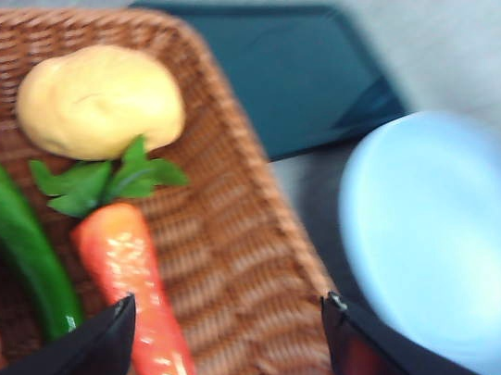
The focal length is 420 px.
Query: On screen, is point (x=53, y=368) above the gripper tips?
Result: No.
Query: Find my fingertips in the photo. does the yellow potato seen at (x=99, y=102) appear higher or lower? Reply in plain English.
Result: The yellow potato seen at (x=99, y=102) is higher in the photo.
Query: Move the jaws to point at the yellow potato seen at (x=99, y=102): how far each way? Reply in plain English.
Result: 7.1 cm left and 5.3 cm up.
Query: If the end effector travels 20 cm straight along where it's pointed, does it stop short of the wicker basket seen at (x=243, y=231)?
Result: No
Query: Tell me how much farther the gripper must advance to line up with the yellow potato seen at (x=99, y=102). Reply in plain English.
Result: I'd say 12.2 cm.
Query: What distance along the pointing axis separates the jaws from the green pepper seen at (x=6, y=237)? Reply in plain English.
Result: 7.8 cm in the pointing direction.
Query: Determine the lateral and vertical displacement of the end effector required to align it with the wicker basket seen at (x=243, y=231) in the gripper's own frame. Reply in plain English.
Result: Shift 0.8 cm right and 2.6 cm down.
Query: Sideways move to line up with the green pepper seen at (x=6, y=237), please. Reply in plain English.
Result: That's 11.0 cm left.
